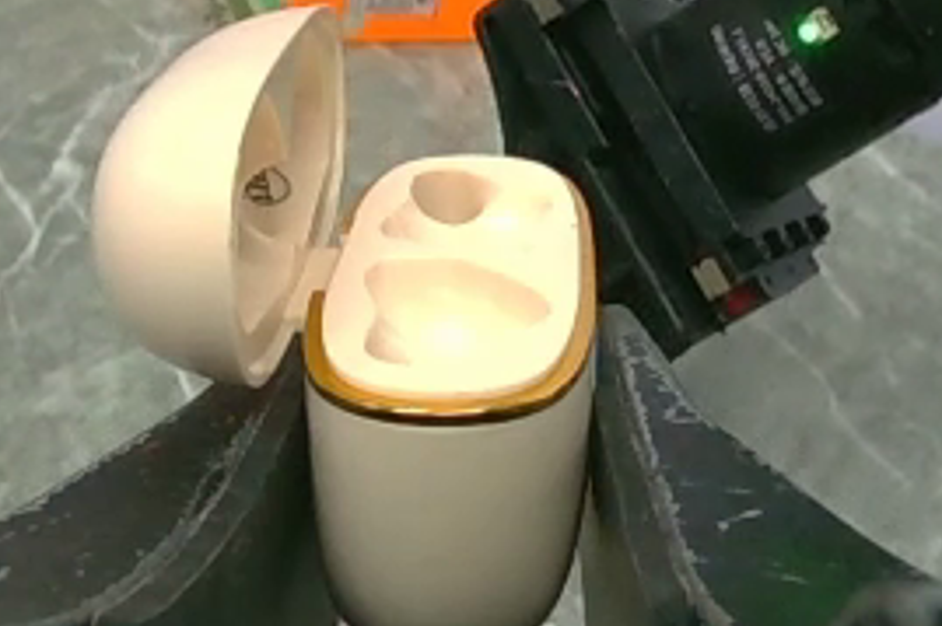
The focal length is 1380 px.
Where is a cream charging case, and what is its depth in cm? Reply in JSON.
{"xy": [449, 309], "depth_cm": 11.5}
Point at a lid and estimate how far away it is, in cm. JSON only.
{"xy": [225, 162], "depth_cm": 10.0}
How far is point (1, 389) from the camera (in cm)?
45.8
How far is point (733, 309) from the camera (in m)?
0.342
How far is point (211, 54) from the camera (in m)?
0.114
